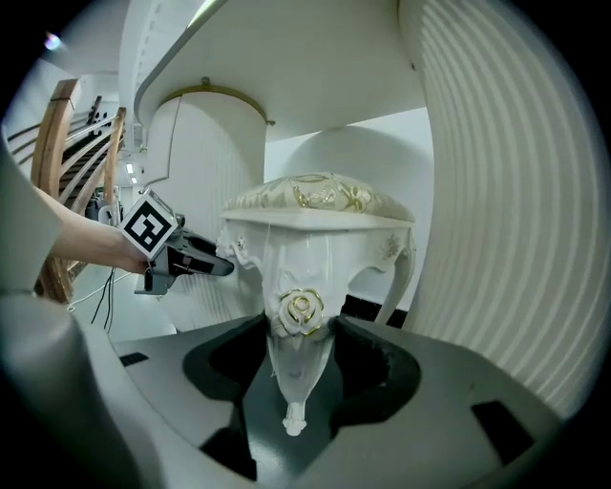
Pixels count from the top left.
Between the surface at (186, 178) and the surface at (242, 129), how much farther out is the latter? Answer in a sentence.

The depth of the surface at (242, 129) exceeds that of the surface at (186, 178) by 2.1 inches.

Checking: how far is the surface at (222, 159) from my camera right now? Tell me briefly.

The surface at (222, 159) is at a depth of 11.5 inches.

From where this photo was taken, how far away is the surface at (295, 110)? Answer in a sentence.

The camera is separated from the surface at (295, 110) by 13.9 inches.

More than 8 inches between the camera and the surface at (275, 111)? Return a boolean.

true

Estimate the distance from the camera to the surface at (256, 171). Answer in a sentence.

The camera sees the surface at (256, 171) at a depth of 15.1 inches.

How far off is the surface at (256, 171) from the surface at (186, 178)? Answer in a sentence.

Measured point to point, the surface at (186, 178) and the surface at (256, 171) are 7.5 inches apart.

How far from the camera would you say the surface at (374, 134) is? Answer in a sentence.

The surface at (374, 134) lies at roughly 15.4 inches from the camera.

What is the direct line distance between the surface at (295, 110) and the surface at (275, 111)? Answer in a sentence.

The real-world distance between the surface at (295, 110) and the surface at (275, 111) is approximately 2.5 inches.

